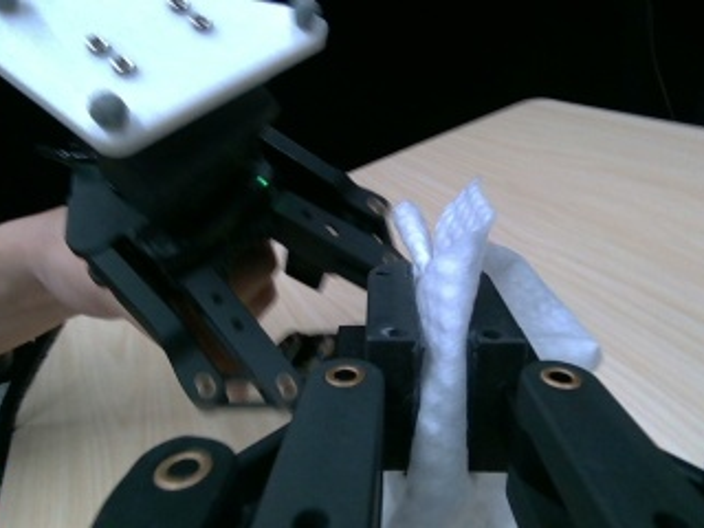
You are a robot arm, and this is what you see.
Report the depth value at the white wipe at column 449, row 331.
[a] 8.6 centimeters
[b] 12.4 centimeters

a

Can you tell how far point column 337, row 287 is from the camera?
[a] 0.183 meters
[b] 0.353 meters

b

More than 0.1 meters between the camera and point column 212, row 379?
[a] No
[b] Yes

b

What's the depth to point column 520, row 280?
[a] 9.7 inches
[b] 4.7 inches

b

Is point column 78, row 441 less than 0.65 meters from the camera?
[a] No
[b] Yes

b

